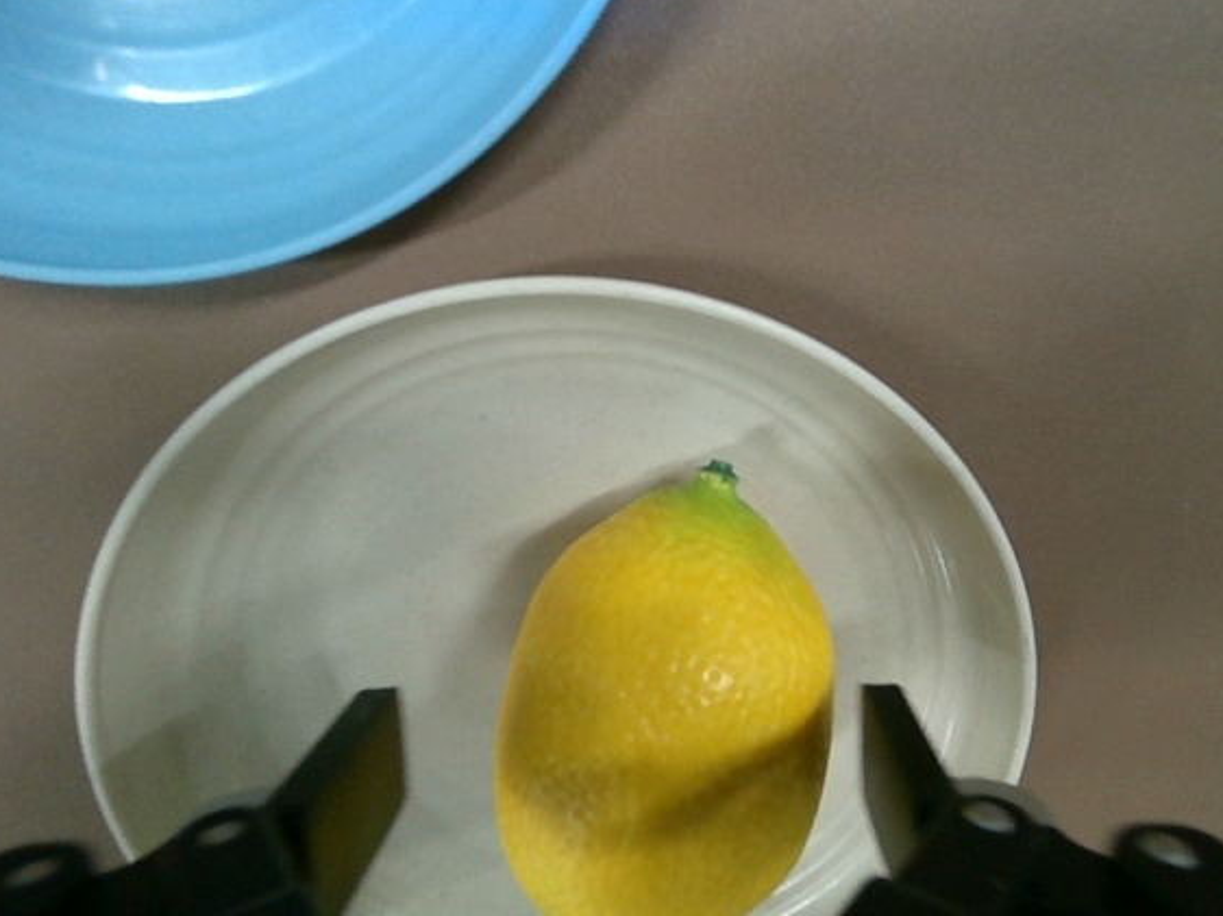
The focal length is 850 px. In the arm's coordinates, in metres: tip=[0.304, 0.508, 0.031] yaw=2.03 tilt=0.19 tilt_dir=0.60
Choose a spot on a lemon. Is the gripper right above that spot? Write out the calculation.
Lemon: at (666, 695)
Where the gripper would land: (633, 703)
Error right in the picture ≈ 0.006 m
Error up in the picture ≈ 0.019 m
Picture right, in the arm's axes = (cos(yaw), sin(yaw)) = (cos(2.03), sin(2.03)) = (-0.443, 0.896)
Picture up, in the arm's axes = (-sin(yaw), cos(yaw)) = (-0.896, -0.443)
Move = error right · picture right + error up · picture up = 0.006 · (-0.443, 0.896) + 0.019 · (-0.896, -0.443) = (-0.020, -0.003) m
New position = tip + move = (0.304, 0.508) + (-0.020, -0.003) = (0.284, 0.505) m
Distance to move = √((-0.020)² + (-0.003)²) = 0.02022 m
Lined up (within 0.02 m)? 0.02022 ≥ 0.02, so no
